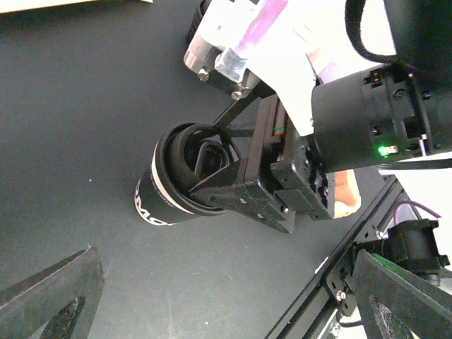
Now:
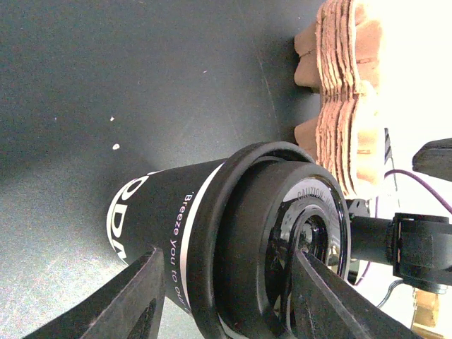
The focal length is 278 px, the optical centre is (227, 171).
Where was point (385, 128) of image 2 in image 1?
[391, 174]
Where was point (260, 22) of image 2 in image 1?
[245, 117]
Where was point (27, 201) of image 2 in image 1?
[121, 212]
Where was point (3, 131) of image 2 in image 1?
[113, 181]
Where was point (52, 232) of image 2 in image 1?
[132, 228]
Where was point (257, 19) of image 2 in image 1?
[242, 115]
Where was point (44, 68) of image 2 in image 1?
[129, 155]
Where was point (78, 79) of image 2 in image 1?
[143, 158]
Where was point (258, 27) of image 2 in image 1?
[244, 119]
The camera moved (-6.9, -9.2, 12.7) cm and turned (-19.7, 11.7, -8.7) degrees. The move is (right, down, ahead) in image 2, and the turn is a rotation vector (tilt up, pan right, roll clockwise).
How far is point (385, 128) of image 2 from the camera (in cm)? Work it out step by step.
Same point in image 1: (391, 174)
Lens distortion: small
Corrected for the turn = (391, 174) rotated by (19.7, -11.7, 8.7) degrees = (331, 99)
Disparity in x = 331 − 385 = -54 px
Pixels from centre = 331 − 227 = 104 px
Depth = (focal length × move right − pixels from centre × move ahead) / disparity = (278 × (-6.9) − 104 × 12.7) / (-54) = (-1918.2 − 1320.8) / (-54) = -3239 / (-54) = 60.0 cm
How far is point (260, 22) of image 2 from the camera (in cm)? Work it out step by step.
Same point in image 1: (245, 117)
Lens distortion: small
Corrected for the turn = (245, 117) rotated by (19.7, -11.7, 8.7) degrees = (203, 5)
Disparity in x = 203 − 260 = -57 px
Pixels from centre = 203 − 227 = -24 px
Depth = (focal length × move right − pixels from centre × move ahead) / disparity = (278 × (-6.9) − (-24) × 12.7) / (-57) = (-1918.2 − (-304.8)) / (-57) = -1613.4 / (-57) = 28.3 cm
